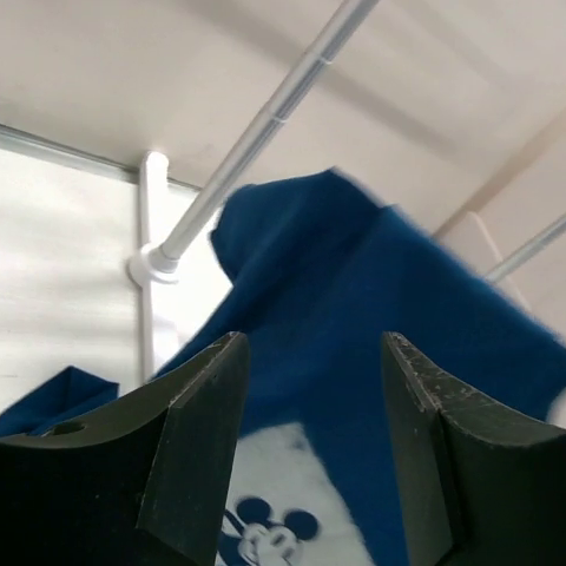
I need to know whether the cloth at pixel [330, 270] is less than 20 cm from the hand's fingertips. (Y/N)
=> Y
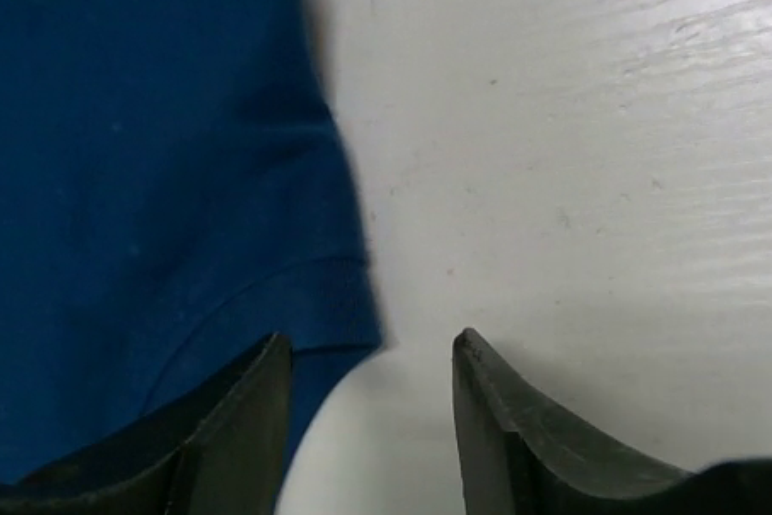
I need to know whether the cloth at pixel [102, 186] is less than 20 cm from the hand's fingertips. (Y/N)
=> Y
